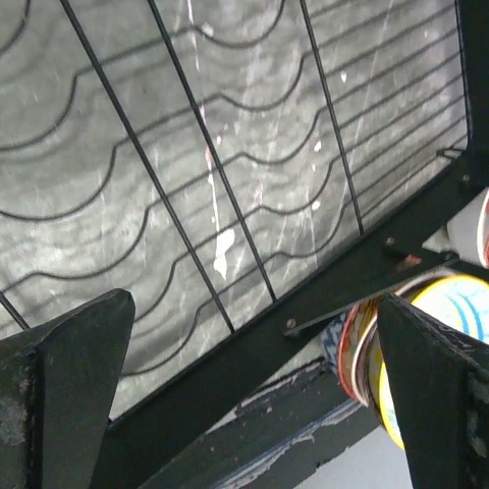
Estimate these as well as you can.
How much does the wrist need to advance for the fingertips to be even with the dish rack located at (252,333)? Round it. Roughly 0.05 m.
